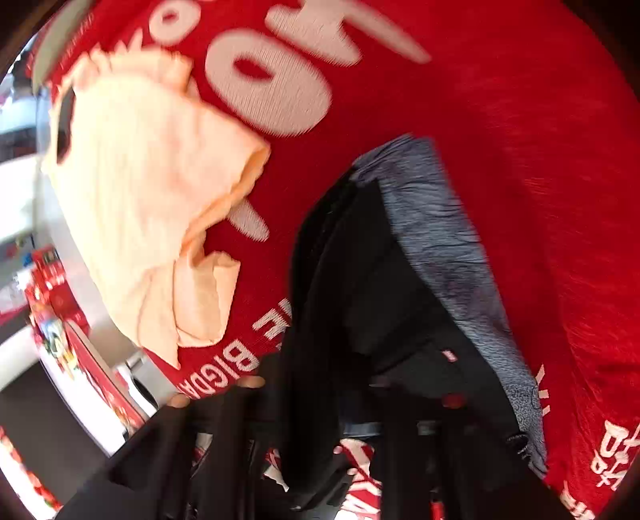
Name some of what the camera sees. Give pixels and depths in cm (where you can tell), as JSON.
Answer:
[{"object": "black fingerless glove", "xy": [191, 416], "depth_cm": 6.5}, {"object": "crumpled cream cloth", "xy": [139, 192]}]

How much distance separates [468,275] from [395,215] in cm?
7.2

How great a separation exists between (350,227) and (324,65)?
12.8cm

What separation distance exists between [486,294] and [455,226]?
0.202 ft

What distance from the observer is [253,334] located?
21.8 centimetres

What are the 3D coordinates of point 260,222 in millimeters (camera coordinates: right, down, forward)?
(-42, -38, 186)

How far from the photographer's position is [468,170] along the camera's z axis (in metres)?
0.136

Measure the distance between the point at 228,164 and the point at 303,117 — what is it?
6.8 centimetres

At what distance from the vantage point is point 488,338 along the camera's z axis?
16.5 centimetres

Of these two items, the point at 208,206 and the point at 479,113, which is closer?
the point at 479,113

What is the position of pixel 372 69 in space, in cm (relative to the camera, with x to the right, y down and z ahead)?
(4.1, -14.5, 12.9)

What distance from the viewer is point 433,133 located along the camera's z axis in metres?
0.135

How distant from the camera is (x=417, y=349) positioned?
18.0 centimetres

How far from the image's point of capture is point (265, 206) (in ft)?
0.593

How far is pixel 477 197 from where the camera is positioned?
0.459ft

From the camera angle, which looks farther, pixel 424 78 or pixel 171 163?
pixel 171 163

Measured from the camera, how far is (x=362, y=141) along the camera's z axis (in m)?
0.150

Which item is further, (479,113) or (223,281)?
(223,281)
